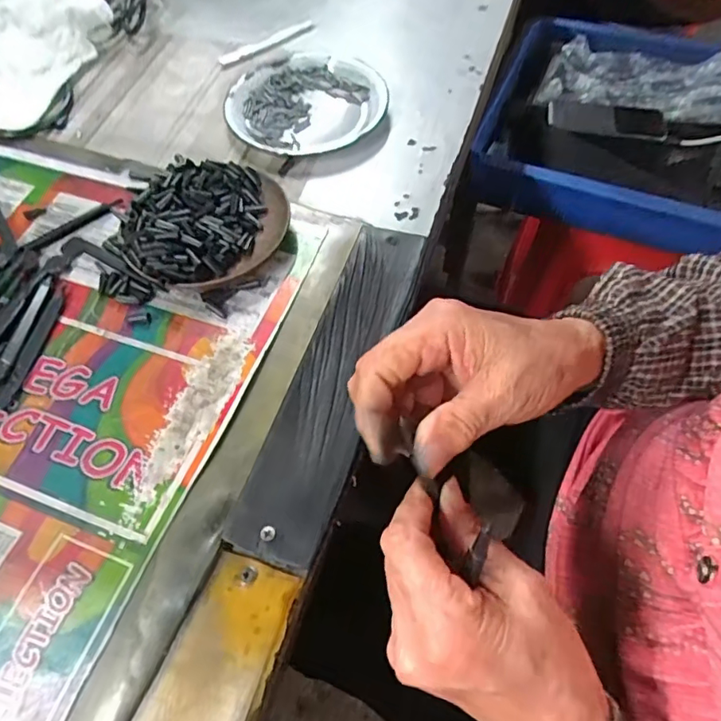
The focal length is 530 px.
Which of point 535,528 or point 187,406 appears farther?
point 535,528

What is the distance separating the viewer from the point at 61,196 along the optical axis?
0.417 metres

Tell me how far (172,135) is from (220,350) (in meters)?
0.251

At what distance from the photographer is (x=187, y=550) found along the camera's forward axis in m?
0.269

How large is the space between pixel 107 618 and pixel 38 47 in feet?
1.717

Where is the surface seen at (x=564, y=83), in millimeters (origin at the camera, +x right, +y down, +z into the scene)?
(254, -345, 656)

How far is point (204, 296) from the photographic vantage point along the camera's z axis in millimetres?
354

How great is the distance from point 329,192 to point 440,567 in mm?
295

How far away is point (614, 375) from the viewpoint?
27.7 cm

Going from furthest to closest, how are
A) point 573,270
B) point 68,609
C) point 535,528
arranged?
point 573,270
point 535,528
point 68,609

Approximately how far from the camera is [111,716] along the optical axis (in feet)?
0.774

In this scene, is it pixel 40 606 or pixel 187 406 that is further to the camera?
pixel 187 406

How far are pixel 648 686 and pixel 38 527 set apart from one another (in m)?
0.320

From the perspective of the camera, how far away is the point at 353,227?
38.7cm

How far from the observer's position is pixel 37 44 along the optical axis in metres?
0.502

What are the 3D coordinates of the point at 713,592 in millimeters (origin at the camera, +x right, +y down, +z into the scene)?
(155, 102, 231)

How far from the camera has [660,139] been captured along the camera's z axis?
611 millimetres

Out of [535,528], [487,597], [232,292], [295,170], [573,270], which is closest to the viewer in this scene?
[487,597]

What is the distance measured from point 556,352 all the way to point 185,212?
0.267 m

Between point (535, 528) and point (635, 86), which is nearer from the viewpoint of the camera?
point (535, 528)

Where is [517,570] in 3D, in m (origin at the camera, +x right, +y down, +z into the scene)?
(0.067, 0.089, 0.224)

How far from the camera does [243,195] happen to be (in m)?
0.390

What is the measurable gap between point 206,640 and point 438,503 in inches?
5.05
